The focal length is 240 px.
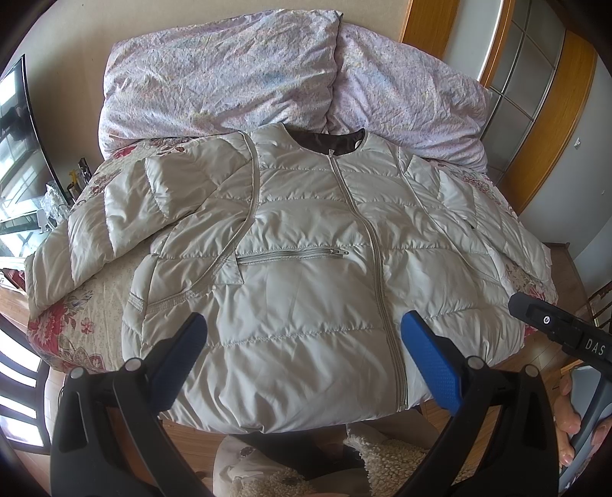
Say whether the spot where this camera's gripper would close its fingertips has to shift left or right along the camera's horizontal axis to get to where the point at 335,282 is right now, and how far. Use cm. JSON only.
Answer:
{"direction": "right", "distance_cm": 3.2}

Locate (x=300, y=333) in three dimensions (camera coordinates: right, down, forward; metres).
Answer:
(-0.004, 0.077, 0.207)

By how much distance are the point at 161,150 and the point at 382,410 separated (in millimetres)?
618

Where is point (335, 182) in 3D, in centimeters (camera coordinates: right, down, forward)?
(5.2, -11.5, 38.9)

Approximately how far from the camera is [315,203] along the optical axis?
0.319 m

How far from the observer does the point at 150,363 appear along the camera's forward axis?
63mm

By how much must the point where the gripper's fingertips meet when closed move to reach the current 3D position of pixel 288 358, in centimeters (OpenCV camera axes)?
(-1.4, 6.1, 6.0)

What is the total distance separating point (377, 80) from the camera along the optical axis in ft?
1.481

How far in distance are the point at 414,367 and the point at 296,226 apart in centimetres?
21.2

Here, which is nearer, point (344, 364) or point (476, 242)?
point (344, 364)

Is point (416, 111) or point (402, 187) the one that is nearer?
point (402, 187)

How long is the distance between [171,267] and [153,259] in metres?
0.029

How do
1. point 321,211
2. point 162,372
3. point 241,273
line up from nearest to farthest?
point 162,372 → point 241,273 → point 321,211

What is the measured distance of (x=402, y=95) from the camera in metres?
0.462

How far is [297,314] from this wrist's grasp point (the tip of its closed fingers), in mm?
90

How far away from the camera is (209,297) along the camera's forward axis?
23.3 cm

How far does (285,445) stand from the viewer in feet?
0.978

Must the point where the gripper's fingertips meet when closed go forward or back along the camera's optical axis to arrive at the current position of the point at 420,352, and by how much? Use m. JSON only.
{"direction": "back", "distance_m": 0.044}

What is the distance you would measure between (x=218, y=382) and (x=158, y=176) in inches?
12.17

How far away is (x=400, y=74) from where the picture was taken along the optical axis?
44.2 centimetres

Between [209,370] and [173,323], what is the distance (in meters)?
0.062

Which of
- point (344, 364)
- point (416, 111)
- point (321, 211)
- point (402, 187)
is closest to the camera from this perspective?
point (344, 364)

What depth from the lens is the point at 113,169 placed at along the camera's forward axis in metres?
0.388

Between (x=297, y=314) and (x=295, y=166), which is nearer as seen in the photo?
(x=297, y=314)

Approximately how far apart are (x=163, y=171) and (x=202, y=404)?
0.329m

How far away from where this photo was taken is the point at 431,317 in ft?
0.801

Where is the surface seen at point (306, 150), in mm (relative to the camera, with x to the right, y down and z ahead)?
(5, -201, 448)
